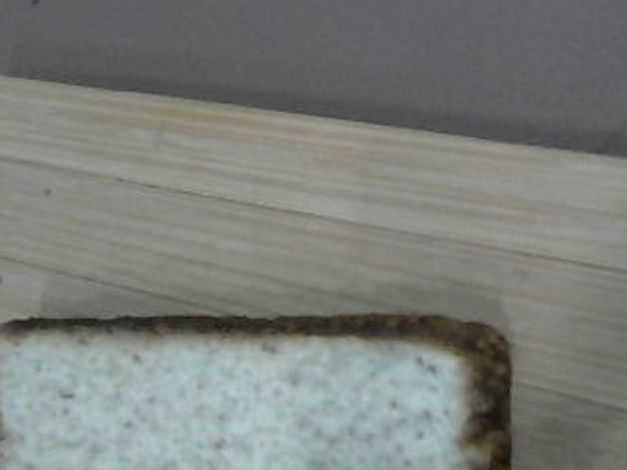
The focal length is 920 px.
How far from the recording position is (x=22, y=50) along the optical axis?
0.25 m

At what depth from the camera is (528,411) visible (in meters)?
0.16

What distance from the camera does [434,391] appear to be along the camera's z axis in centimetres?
15.3

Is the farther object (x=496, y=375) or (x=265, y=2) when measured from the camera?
(x=265, y=2)

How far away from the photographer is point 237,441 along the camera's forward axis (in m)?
0.17

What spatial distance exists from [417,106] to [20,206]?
0.10 meters

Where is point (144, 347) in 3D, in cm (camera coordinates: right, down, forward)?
(-3.2, 2.2, 17.9)

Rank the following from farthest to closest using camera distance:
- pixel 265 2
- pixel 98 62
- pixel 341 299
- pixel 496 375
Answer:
1. pixel 98 62
2. pixel 265 2
3. pixel 341 299
4. pixel 496 375

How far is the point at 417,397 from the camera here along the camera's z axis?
15.4 centimetres

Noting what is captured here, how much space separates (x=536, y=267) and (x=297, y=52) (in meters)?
0.08

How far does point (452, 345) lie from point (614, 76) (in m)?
0.07

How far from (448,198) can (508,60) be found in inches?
1.41

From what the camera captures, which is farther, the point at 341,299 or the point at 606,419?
the point at 341,299

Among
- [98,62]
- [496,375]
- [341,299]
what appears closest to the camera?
[496,375]

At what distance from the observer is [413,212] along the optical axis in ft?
0.57

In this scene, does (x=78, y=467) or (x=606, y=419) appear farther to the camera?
(x=78, y=467)

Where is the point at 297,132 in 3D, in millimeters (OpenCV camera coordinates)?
(-3, -21, 188)

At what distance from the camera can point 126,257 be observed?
204 mm

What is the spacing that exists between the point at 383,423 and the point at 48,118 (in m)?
0.11

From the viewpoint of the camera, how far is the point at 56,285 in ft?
0.70

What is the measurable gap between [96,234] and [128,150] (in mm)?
20

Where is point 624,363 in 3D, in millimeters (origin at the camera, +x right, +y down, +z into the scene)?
(53, 22, 153)

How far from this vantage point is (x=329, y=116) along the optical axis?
0.20 metres
